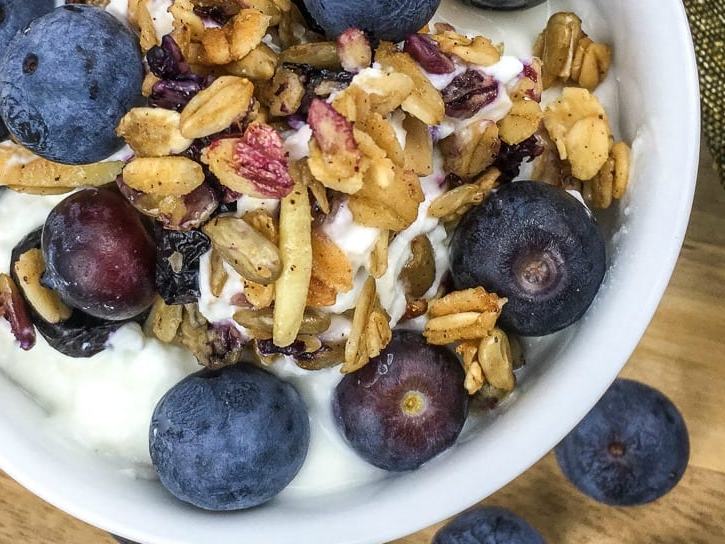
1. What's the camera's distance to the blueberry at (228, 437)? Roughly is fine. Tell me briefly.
Depth: 6 in.
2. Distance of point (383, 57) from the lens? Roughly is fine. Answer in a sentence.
It's 6 in away.
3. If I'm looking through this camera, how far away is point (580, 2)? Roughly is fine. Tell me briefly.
Somewhere near 7 in.
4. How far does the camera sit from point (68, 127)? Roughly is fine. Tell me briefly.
About 6 in from the camera.
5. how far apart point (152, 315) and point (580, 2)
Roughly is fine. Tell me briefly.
Around 2 in, point to point.
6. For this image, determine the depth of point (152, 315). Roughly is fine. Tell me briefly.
Estimated at 7 in.
